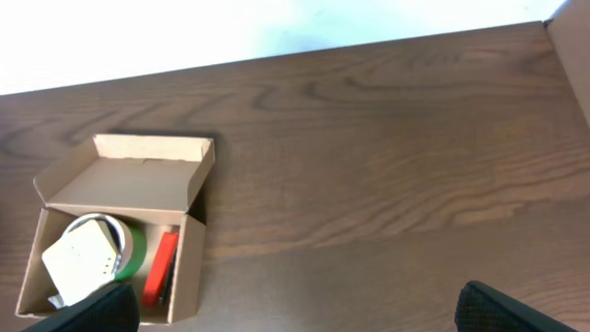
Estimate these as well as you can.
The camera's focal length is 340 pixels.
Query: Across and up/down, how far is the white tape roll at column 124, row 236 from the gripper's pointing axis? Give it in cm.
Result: It's 23.0 cm to the left and 17.8 cm down in the gripper's frame.
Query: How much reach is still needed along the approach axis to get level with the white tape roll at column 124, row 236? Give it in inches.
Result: 12.0 in or so.
